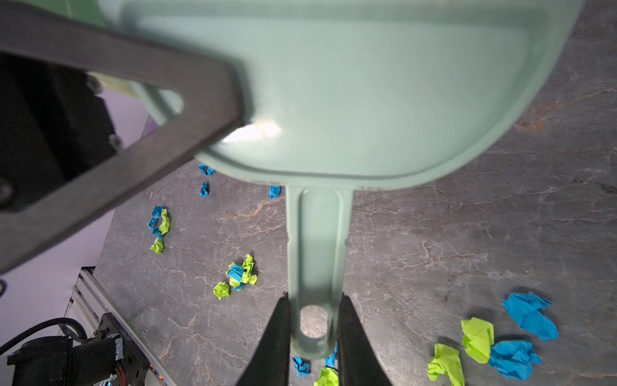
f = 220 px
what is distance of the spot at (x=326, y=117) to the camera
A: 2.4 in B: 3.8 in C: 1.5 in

A

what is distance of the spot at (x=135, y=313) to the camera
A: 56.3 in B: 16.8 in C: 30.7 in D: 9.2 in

B

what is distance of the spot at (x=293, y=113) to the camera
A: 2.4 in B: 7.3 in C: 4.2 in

A

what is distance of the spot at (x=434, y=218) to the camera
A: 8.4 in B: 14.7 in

A

